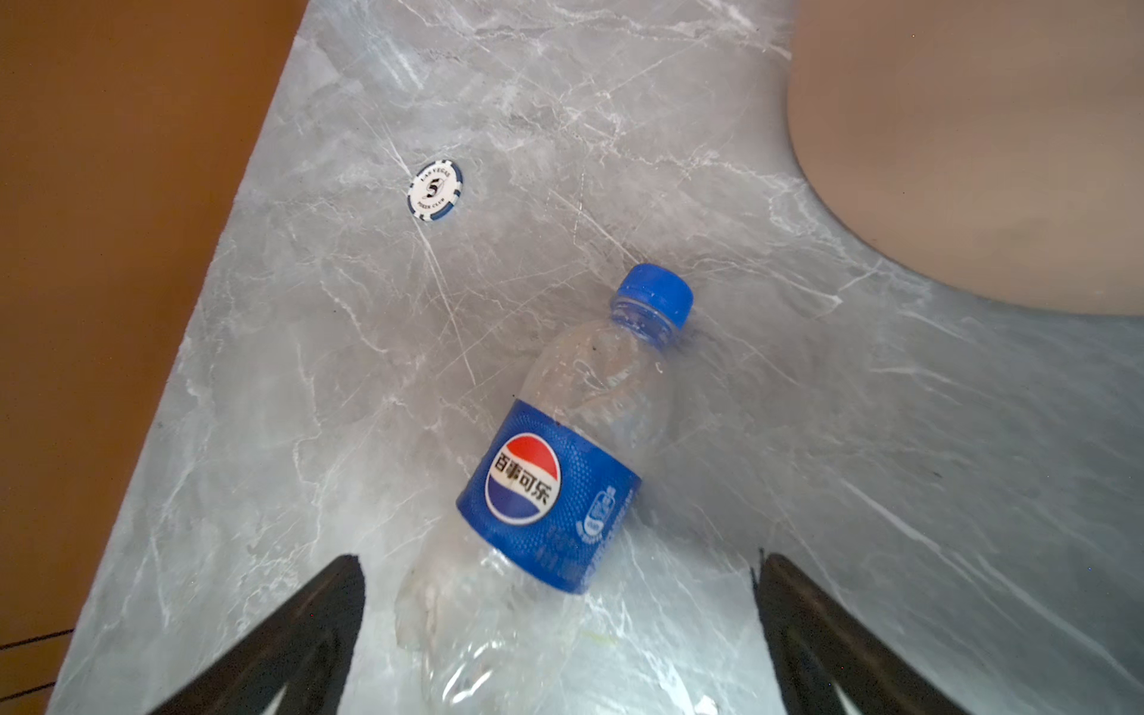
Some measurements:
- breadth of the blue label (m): 0.050
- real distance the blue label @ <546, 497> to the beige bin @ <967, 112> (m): 0.146
